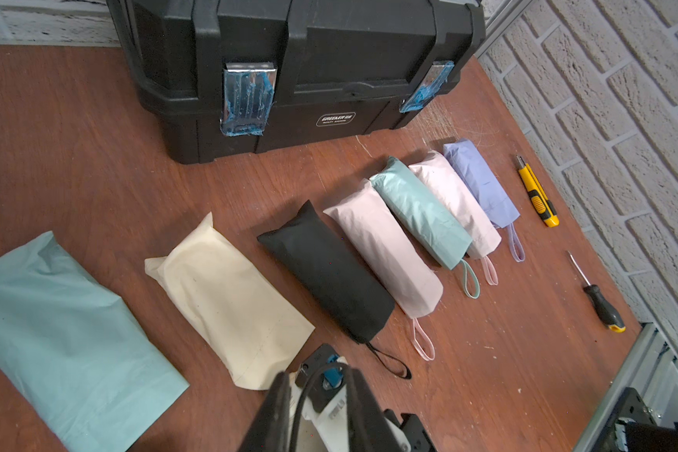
Consider two claims. First: the black sleeve at (x=329, y=276) is farther from the lens than the flat mint fabric sleeve at (x=58, y=353). Second: the flat mint fabric sleeve at (x=58, y=353) is farther from the lens than the black sleeve at (x=329, y=276). Which one is correct, the second claim or the first claim?
=> the first claim
To crop this photo so the flat mint fabric sleeve at (x=58, y=353) is cut out but the black sleeve at (x=329, y=276) stays in, which side should be trimmed: right or left?
=> left
Is the horizontal gap from the flat mint fabric sleeve at (x=58, y=353) to the right edge bigger than half the image width?
=> yes
Under the convention that brightness falls off with distance from the lens in a depth image, which object shows up more dimly, the flat mint fabric sleeve at (x=58, y=353) or the black sleeve at (x=329, y=276)?
=> the black sleeve
